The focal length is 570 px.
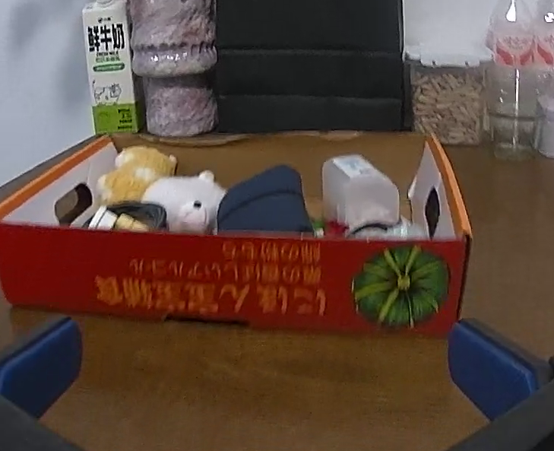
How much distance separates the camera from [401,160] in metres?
0.54

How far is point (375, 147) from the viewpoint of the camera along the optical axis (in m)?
0.54

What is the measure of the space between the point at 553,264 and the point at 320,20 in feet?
1.48

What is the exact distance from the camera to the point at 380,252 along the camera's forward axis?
32.8 centimetres

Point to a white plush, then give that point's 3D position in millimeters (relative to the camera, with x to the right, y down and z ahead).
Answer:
(191, 201), at (-73, -20, 481)

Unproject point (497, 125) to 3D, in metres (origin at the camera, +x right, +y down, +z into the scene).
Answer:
(0.289, -0.127, 0.695)

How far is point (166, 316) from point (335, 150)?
0.25m

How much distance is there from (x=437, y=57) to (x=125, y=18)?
0.46 meters

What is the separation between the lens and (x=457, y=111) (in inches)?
28.11

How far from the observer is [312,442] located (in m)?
0.28

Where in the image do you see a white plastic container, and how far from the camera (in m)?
(358, 186), 0.427 m

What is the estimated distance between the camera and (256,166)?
56.5 centimetres

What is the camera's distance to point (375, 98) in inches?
28.68

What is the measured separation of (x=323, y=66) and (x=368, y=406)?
1.748ft

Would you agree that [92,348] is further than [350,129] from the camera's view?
No

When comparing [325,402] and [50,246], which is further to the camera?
[50,246]

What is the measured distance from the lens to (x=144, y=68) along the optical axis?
0.79m

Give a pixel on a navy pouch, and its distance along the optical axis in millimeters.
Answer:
[267,205], 405 millimeters

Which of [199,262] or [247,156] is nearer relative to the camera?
[199,262]

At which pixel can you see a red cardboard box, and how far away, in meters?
(229, 282), 0.354 meters

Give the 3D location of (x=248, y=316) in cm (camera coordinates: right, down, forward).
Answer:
(-1.9, 5.9, 36.4)
